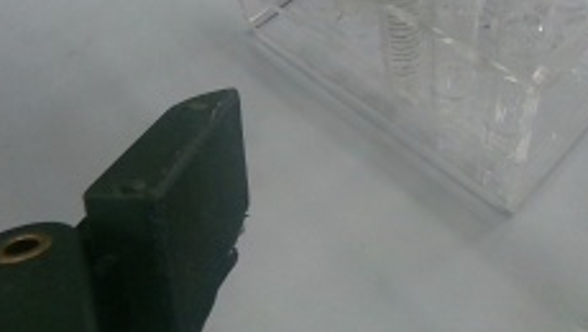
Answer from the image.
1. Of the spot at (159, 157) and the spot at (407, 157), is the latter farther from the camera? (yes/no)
Yes.
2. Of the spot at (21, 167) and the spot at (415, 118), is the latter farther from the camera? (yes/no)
No.
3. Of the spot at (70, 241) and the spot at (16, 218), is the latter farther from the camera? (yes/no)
Yes.
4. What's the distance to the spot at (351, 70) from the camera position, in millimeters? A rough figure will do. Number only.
226
